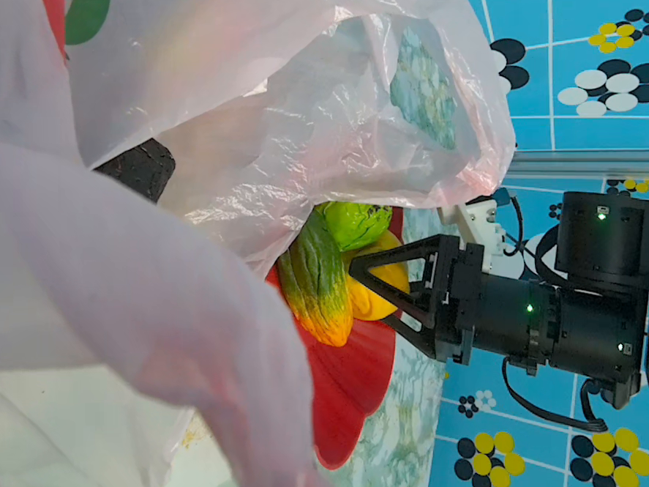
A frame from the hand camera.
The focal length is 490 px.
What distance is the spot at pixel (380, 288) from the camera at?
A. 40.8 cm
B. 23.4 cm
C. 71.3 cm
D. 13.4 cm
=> A
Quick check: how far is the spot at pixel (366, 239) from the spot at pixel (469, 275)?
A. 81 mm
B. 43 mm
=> A
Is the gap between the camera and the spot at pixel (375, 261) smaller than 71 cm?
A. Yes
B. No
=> A
